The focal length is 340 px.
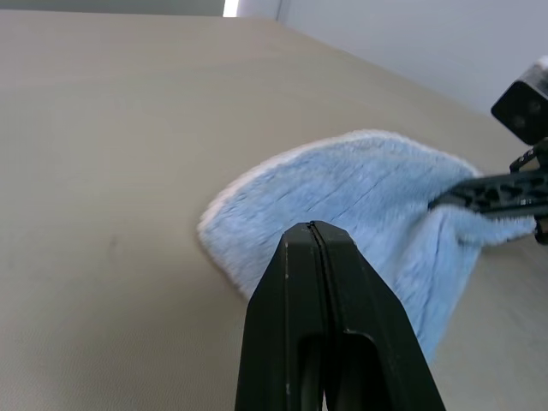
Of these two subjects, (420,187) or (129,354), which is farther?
(420,187)

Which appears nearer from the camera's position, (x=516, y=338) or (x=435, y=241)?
(x=435, y=241)

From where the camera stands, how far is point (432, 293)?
130 millimetres

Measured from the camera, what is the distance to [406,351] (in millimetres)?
58

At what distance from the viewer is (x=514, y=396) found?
0.16m

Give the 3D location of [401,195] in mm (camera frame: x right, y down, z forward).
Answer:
(62, -5, 164)

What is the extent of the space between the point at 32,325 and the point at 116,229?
0.193ft

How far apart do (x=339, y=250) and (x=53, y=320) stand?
0.12 metres

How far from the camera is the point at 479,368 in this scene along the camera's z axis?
0.549ft

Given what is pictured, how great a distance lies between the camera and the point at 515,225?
190mm

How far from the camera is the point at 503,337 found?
0.618ft

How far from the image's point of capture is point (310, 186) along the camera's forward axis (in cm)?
15.3

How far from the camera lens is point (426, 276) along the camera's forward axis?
13.2 cm

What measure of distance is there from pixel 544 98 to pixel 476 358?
15.5 centimetres

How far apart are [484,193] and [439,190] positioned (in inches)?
1.02

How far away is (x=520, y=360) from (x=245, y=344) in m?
0.19

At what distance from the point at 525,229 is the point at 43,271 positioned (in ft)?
0.84

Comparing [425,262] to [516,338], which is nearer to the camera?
[425,262]

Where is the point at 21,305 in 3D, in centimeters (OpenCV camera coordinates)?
(-10.3, 4.0, 13.7)

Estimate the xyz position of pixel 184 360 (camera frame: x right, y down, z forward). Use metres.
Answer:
(-0.035, 0.060, 0.131)

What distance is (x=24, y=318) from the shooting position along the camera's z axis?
133 millimetres
